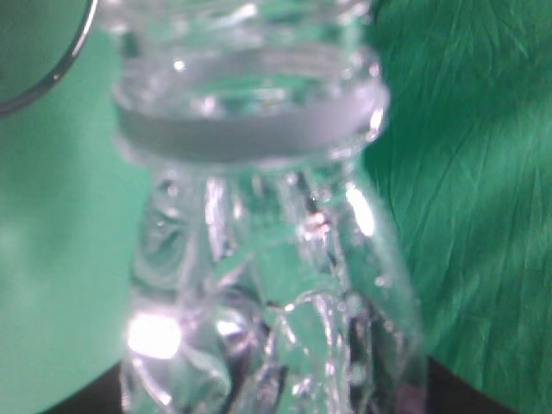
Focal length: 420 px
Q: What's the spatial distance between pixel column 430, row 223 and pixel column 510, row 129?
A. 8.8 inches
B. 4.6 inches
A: B
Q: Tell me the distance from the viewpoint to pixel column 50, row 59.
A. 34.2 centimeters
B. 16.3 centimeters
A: B
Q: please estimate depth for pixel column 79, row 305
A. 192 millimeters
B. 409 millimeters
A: A
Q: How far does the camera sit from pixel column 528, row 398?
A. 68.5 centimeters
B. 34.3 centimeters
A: B
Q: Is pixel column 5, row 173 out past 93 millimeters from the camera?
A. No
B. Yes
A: B
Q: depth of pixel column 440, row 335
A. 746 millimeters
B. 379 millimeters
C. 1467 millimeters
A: B
